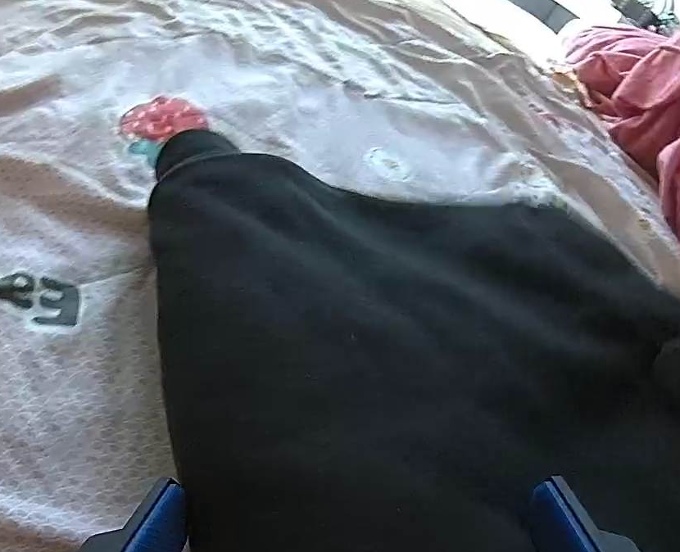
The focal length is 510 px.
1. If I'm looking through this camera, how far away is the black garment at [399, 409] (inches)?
5.1 inches
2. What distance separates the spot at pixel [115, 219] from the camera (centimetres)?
21.3 centimetres
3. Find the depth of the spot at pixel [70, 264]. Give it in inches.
7.4 inches
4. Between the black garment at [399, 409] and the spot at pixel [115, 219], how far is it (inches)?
6.2 inches
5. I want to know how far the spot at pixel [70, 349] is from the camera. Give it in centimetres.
16.3 centimetres
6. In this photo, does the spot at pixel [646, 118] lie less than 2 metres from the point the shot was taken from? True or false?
True
